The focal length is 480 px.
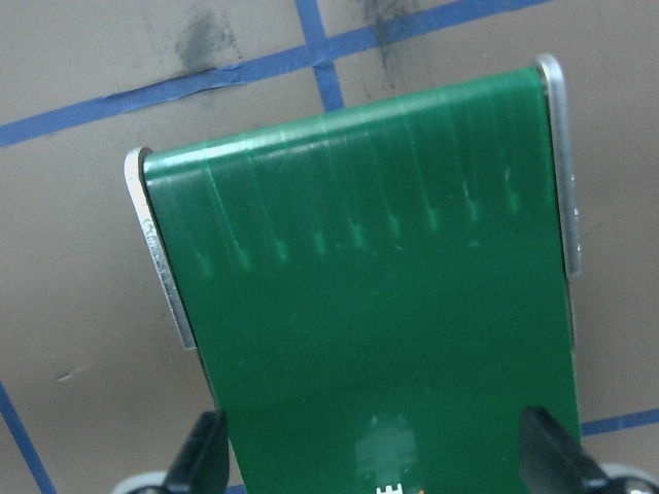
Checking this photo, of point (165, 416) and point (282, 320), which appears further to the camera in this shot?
point (165, 416)

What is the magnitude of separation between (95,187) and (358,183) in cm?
15.6

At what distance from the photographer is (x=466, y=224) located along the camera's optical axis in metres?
0.179

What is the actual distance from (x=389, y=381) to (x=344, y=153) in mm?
95

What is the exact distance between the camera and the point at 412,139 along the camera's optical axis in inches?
6.74

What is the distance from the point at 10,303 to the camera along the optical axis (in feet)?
0.892

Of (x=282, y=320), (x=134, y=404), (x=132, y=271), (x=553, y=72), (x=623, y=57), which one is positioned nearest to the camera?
(x=553, y=72)

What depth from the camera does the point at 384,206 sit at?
17.8 centimetres

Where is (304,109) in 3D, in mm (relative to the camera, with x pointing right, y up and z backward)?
(-16, 67, -238)

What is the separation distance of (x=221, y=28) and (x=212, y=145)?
8.6cm

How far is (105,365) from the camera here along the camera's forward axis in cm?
28.1

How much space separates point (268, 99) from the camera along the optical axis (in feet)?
0.778

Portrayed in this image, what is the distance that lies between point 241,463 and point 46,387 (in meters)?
0.154

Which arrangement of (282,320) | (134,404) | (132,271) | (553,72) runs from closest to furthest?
1. (553,72)
2. (282,320)
3. (132,271)
4. (134,404)

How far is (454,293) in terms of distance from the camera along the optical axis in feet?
0.610

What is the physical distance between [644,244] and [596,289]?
0.109 ft

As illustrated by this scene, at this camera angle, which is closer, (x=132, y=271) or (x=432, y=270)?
(x=432, y=270)

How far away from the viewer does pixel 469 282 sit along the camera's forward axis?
0.605 ft

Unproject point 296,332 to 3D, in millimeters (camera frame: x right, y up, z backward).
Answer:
(-16, -36, -191)

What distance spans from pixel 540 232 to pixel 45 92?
24.3 cm

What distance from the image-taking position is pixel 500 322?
7.43 inches

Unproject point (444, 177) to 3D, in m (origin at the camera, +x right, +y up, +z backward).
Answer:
(0.040, 0.024, -0.174)

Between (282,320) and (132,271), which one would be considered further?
(132,271)
